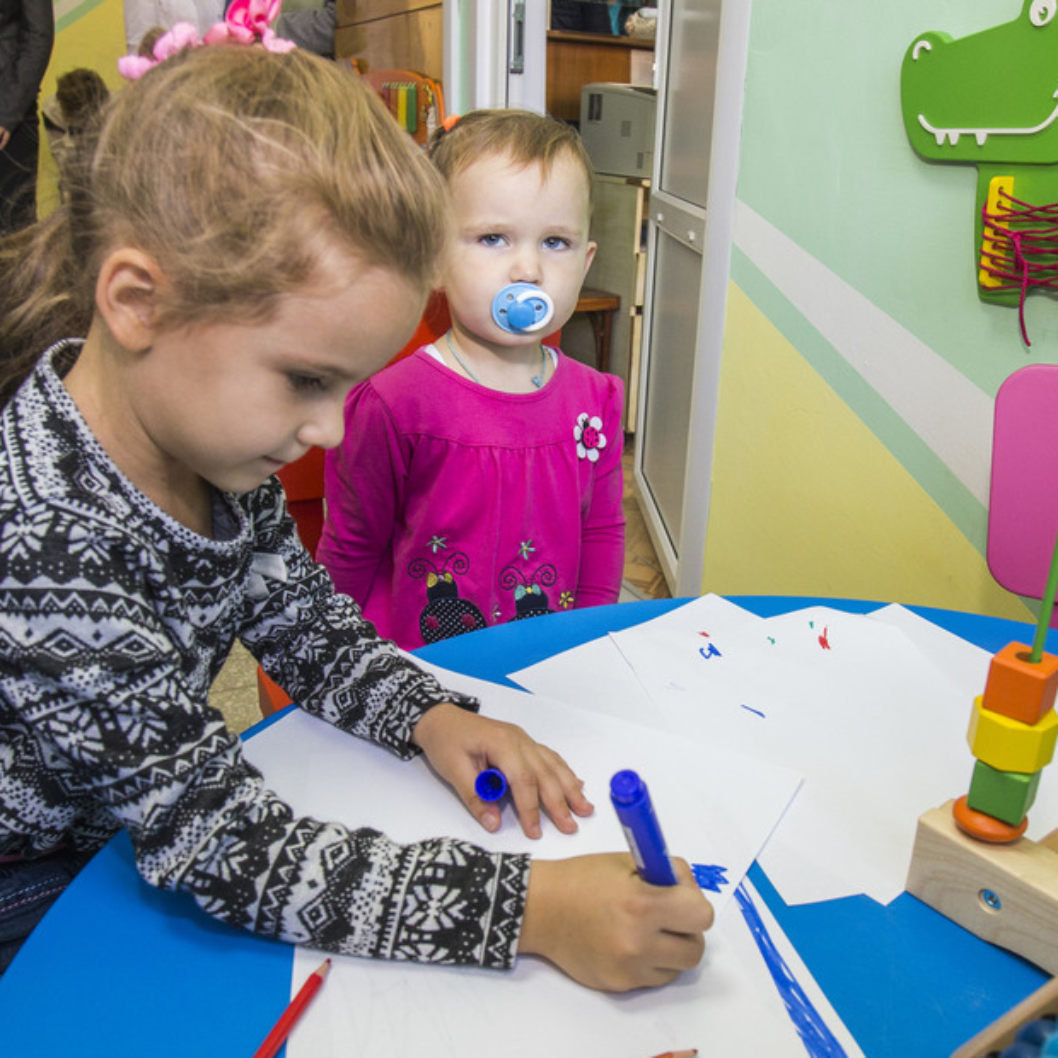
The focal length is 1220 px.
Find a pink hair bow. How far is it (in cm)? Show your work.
Pixel: (224, 33)
Edges: (120, 70), (282, 4)
Size in the image = √((282 − 120)² + (70 − 4)²) = 175 px
True size ≈ 8.3 cm
Distance = focal length × true size / size in the image = 1220 × 8.3 / 175 = 57.9 cm
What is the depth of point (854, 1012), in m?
0.441
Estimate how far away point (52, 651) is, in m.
0.476
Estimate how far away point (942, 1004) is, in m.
0.450
